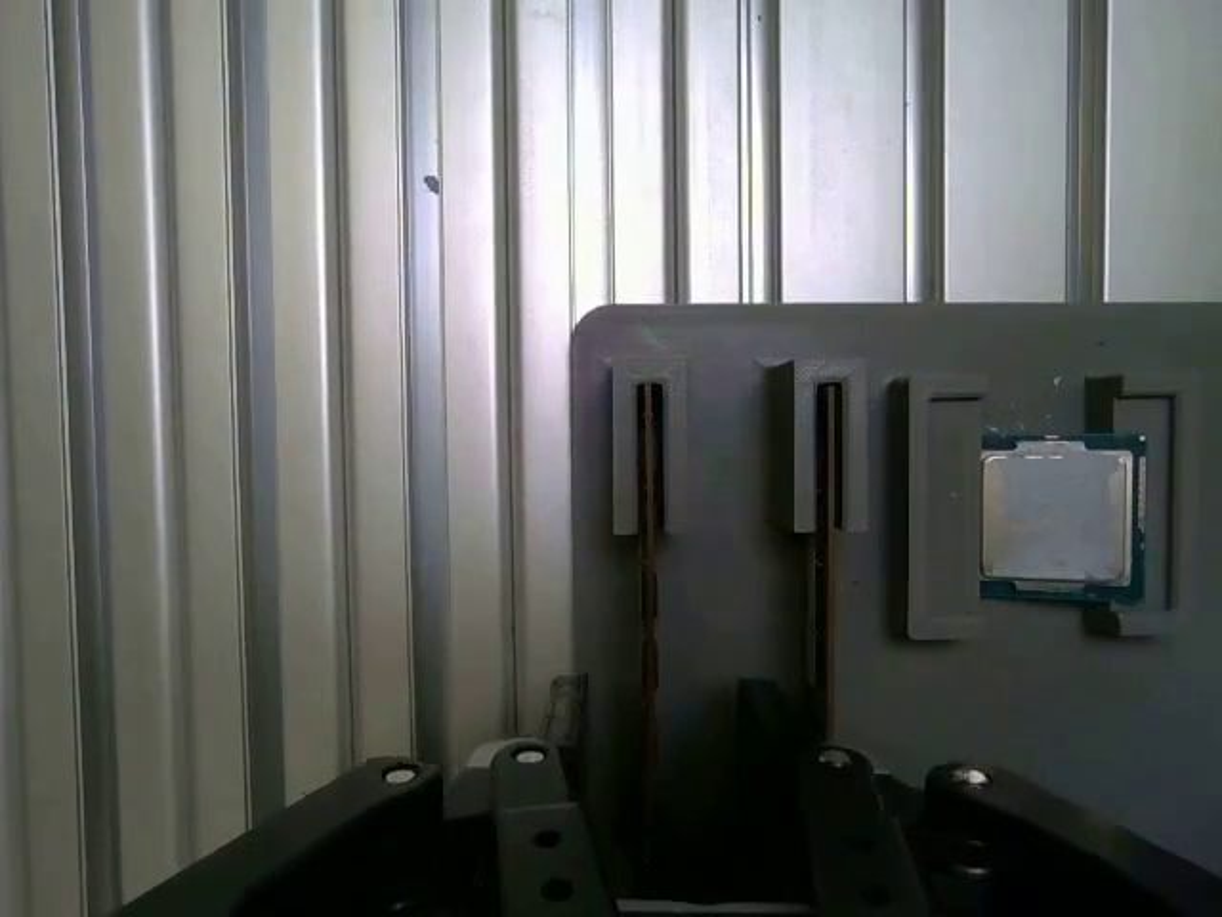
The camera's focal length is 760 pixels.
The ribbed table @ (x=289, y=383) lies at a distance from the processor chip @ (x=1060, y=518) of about 17.8 cm.
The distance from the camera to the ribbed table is 17.7 cm.
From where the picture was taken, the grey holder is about 17.3 cm away.
